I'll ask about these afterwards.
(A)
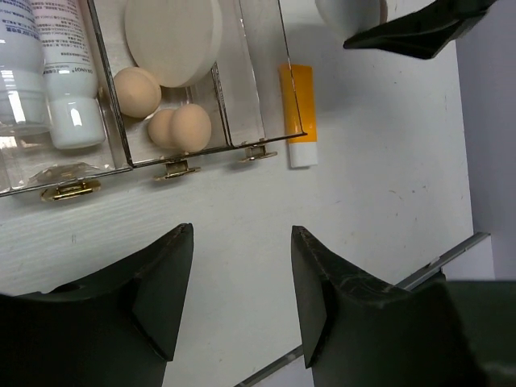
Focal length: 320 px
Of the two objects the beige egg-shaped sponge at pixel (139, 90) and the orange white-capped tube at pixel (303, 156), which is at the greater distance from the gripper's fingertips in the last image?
the orange white-capped tube
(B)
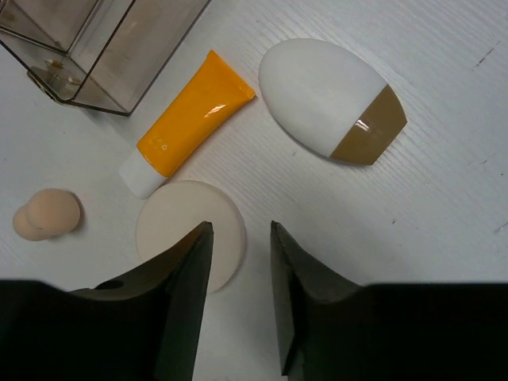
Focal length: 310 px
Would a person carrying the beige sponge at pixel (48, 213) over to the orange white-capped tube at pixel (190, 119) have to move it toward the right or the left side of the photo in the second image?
right
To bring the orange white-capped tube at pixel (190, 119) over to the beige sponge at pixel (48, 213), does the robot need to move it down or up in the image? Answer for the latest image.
down
